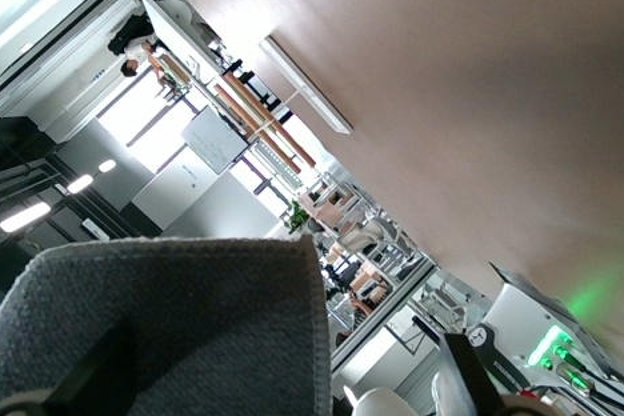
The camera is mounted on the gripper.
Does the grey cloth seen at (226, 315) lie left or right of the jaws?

left

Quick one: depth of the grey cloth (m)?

0.148

